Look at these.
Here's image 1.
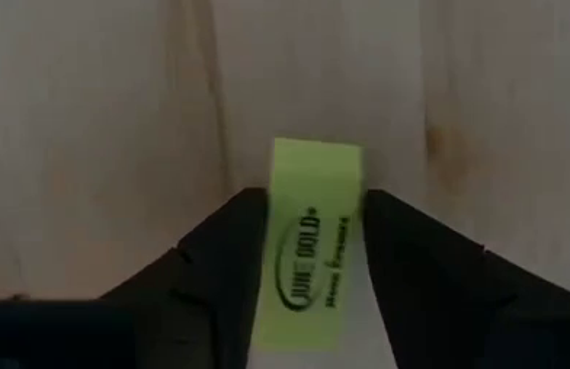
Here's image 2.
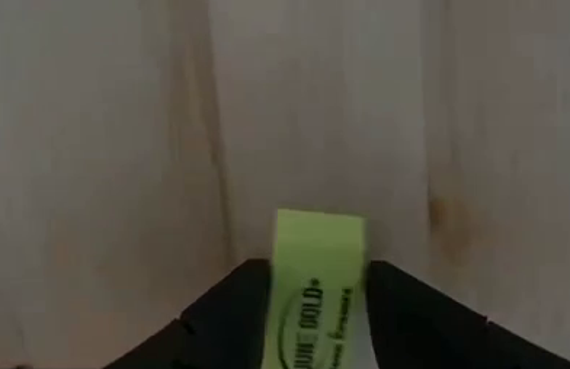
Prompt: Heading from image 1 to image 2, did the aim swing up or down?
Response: up

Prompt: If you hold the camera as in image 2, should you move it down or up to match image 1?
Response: down

